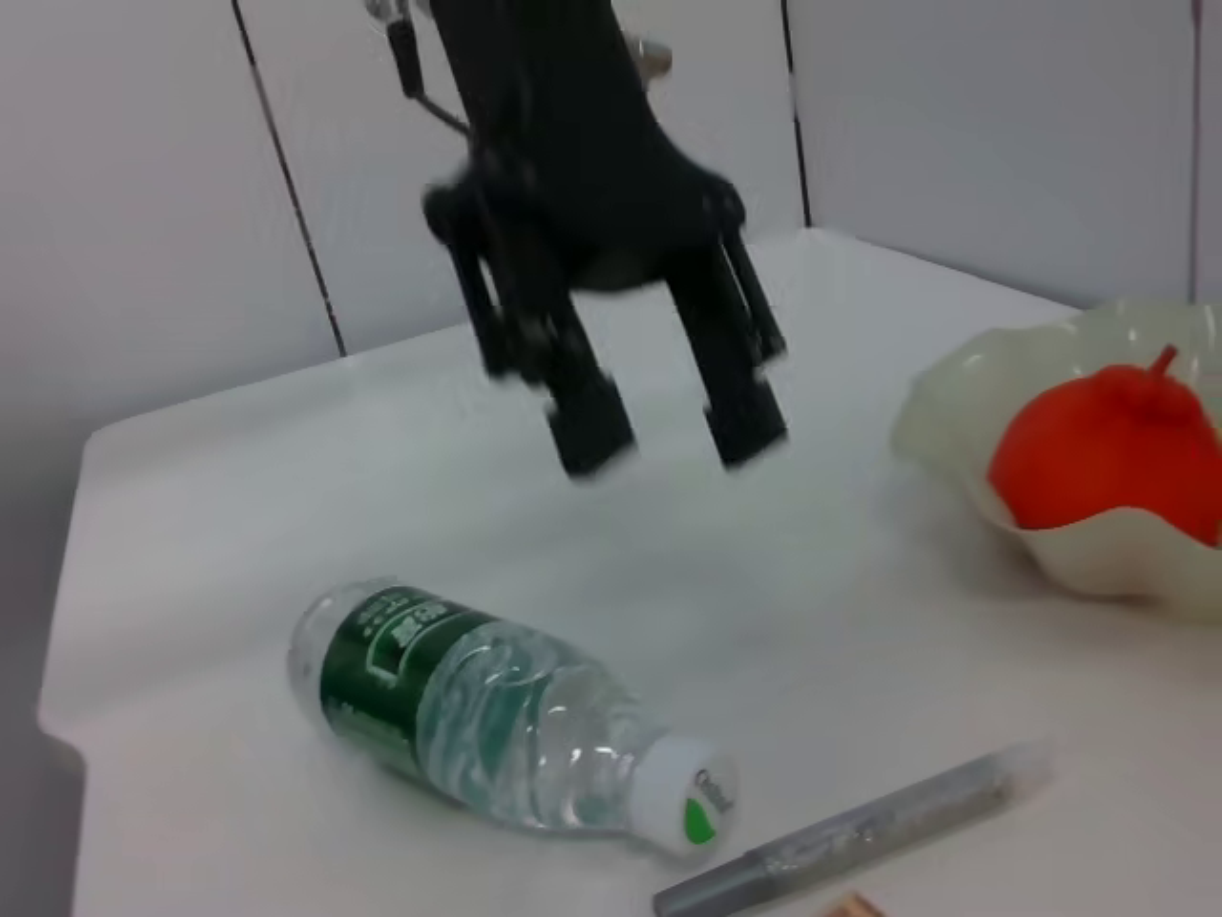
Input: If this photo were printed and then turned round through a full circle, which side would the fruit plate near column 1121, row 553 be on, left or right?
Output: Right.
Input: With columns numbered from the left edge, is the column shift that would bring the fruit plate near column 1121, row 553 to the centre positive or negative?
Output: Negative.
